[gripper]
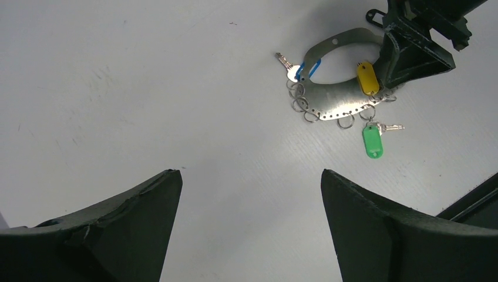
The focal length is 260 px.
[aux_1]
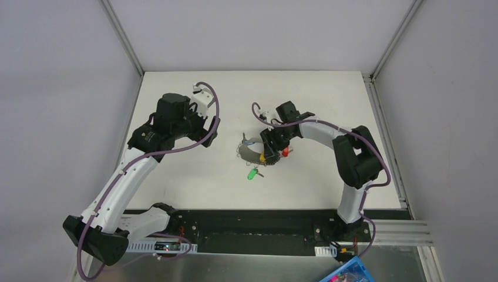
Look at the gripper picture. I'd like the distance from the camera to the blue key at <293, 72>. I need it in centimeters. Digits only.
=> 37.7
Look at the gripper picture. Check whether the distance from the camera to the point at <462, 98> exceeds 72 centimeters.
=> No
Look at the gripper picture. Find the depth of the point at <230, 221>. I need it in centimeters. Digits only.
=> 38.4
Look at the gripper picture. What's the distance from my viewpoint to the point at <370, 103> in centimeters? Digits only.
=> 36.4
